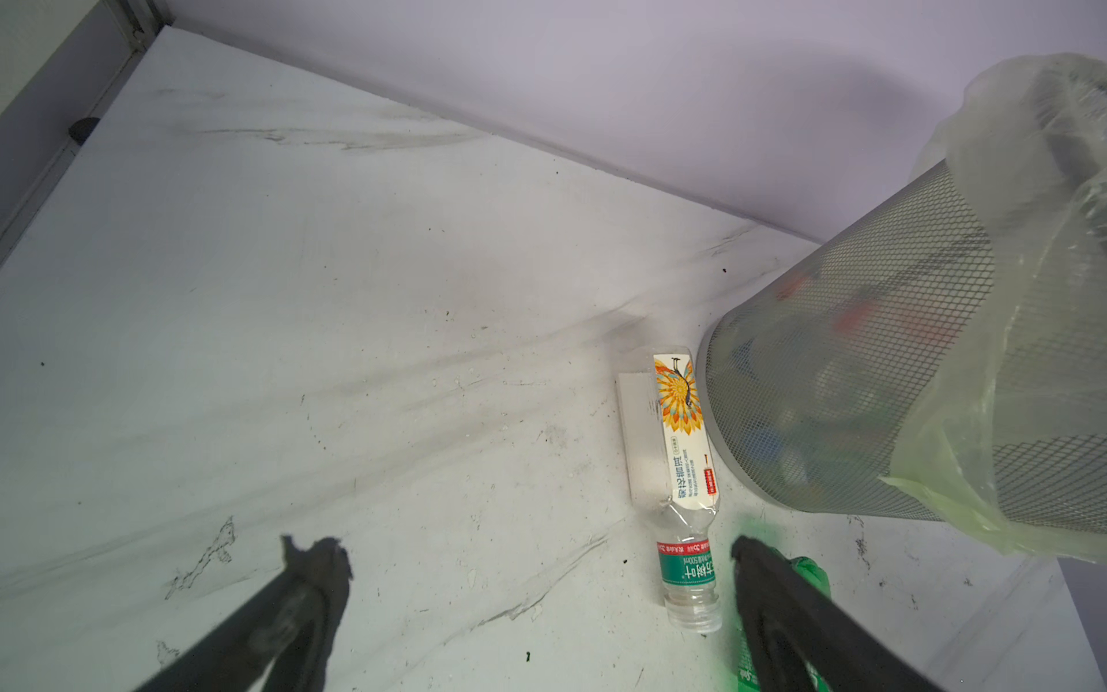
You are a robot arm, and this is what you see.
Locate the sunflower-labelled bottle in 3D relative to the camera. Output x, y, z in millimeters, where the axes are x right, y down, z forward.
[97, 94, 301]
